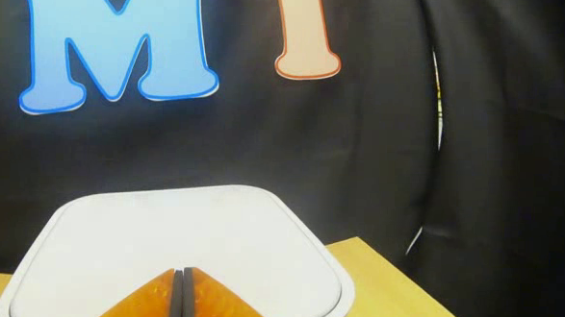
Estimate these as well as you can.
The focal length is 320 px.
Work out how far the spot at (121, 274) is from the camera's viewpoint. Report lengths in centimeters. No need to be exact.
16 centimeters.
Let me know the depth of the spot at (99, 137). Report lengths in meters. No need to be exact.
Roughly 0.43 meters from the viewpoint.
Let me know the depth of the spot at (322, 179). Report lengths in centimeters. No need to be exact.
The spot at (322, 179) sits about 67 centimeters away.
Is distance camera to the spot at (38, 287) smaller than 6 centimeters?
No.
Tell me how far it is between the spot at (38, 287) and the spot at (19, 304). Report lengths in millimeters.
20 millimeters
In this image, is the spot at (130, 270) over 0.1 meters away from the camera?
Yes.
